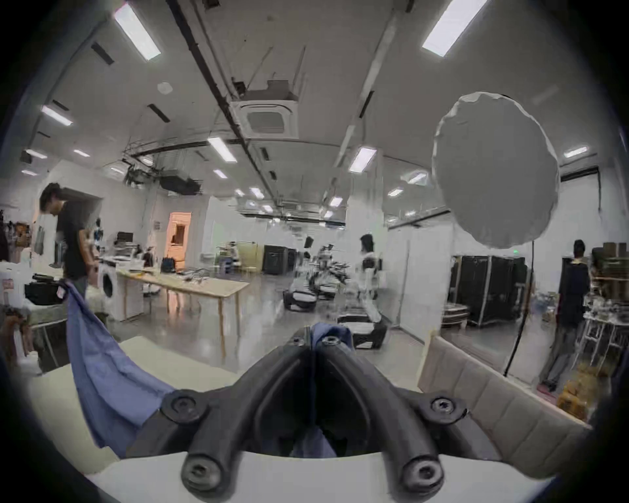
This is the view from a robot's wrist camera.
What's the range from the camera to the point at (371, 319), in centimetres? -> 236.7 cm
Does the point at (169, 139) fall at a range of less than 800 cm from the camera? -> yes
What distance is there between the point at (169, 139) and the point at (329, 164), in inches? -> 252.4 in
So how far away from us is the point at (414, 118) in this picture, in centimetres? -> 377.3 cm
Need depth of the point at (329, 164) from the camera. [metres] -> 7.208 m
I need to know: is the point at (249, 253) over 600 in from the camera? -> no
